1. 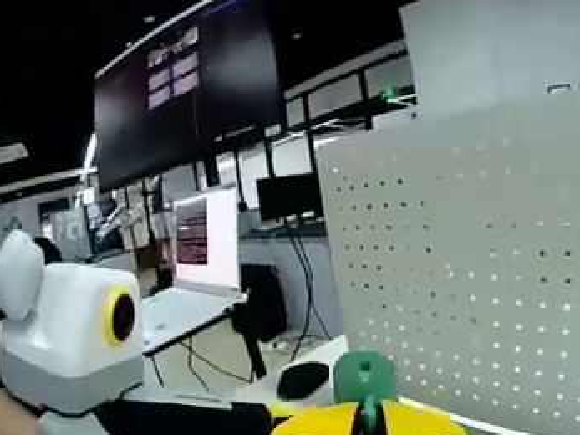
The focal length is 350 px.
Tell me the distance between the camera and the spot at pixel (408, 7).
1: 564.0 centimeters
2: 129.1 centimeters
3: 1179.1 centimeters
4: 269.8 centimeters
4
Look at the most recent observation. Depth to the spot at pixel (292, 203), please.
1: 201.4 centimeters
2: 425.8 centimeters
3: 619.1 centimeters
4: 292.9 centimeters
4
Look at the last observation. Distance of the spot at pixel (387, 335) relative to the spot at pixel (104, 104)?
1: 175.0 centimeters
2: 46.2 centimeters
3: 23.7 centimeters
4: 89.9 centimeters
4
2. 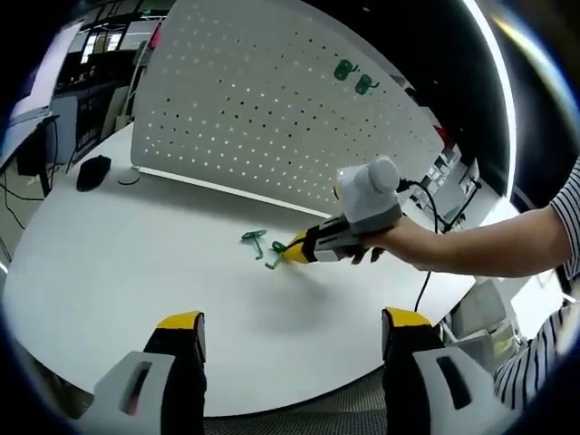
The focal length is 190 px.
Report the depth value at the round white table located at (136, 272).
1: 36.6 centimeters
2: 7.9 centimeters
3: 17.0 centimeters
3
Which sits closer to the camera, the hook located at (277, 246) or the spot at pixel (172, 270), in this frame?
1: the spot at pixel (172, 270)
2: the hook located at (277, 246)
1
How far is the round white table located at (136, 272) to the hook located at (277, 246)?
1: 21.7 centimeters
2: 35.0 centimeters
1
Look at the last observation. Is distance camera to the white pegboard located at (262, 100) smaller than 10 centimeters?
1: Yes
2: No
2
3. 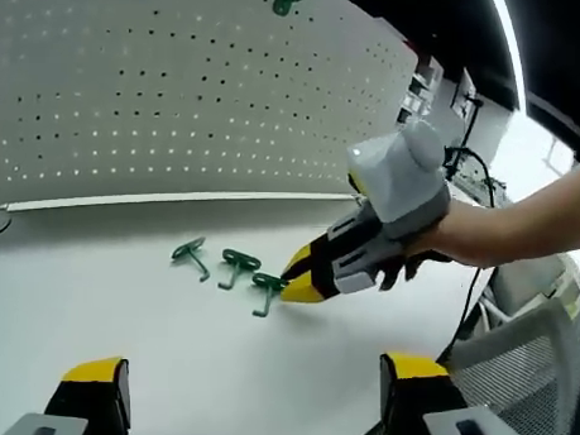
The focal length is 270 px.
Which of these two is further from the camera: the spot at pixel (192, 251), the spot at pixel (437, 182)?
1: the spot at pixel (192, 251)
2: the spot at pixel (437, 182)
1
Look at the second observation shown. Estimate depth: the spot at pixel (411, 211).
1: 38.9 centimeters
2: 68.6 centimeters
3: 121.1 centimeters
3
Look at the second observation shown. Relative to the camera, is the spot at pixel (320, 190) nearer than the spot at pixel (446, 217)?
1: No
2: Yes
2
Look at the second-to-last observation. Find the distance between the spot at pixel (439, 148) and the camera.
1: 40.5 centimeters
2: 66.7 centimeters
1
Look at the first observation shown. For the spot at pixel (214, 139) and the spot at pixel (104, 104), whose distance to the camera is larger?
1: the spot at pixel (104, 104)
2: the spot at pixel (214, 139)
1
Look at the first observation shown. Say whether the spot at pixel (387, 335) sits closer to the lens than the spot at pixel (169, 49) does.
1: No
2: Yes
2
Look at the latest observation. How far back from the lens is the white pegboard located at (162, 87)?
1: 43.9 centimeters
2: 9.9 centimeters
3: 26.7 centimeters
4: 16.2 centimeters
3
